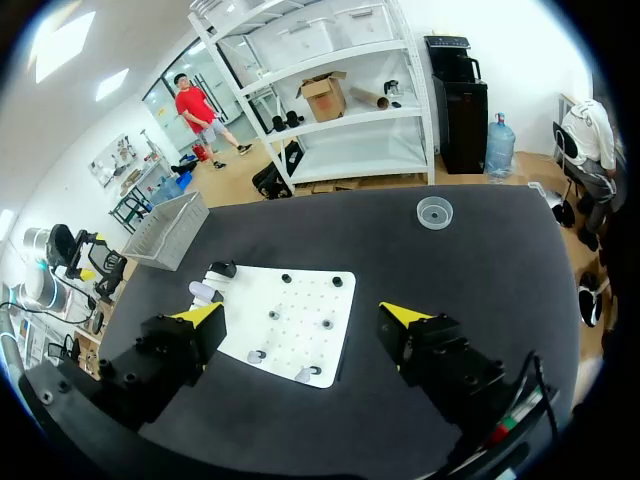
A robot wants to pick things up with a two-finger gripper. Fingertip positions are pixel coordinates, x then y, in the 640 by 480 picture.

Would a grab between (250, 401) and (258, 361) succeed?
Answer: No

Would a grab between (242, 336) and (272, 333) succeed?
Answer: No

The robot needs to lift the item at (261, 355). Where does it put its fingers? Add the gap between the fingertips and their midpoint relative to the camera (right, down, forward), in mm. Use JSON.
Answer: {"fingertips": [[256, 378], [267, 337]], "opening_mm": 61, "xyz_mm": [-60, 165, 239]}

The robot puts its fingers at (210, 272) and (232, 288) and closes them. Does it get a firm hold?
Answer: No

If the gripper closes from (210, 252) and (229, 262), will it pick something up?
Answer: No

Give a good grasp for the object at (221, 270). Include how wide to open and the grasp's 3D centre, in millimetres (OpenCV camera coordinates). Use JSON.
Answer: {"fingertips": [[223, 288], [233, 257]], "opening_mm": 67, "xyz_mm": [-147, 72, 369]}

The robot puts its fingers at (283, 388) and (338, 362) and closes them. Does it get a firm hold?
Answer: Yes

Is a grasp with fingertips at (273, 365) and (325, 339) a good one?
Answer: No

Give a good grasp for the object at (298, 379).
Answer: [[290, 387], [326, 359]]

